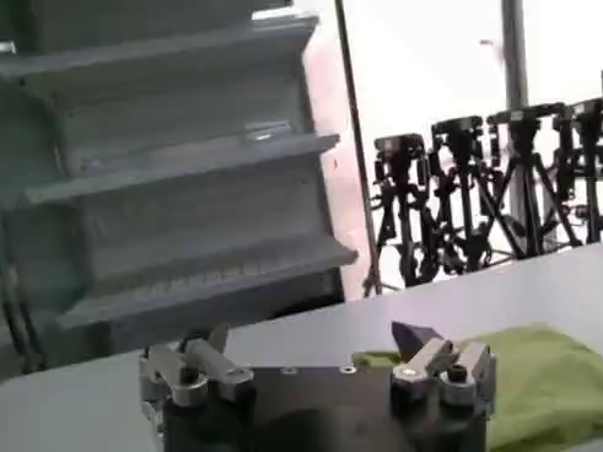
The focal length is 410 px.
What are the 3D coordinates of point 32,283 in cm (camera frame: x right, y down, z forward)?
(-71.8, 15.2, 104.5)

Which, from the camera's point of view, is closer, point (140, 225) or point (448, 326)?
point (448, 326)

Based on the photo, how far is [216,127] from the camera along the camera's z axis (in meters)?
1.51

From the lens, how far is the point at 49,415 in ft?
1.66

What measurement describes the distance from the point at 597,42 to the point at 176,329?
234.0 cm

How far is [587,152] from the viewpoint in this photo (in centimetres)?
159.1

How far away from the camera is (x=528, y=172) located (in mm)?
1558

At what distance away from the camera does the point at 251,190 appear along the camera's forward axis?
5.010 feet

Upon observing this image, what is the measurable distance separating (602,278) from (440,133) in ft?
2.92

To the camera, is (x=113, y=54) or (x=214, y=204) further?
(x=214, y=204)

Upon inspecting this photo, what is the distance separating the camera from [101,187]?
1.07 m

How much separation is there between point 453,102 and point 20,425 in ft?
6.42

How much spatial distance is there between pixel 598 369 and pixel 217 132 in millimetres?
1353

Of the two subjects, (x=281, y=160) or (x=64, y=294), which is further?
(x=281, y=160)

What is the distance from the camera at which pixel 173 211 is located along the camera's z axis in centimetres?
147.4

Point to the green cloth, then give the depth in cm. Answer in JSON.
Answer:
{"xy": [555, 382], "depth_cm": 40.7}

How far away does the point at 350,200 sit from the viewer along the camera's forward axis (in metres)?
1.68

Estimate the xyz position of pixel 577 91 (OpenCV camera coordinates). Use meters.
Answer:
(1.350, -0.657, 2.029)
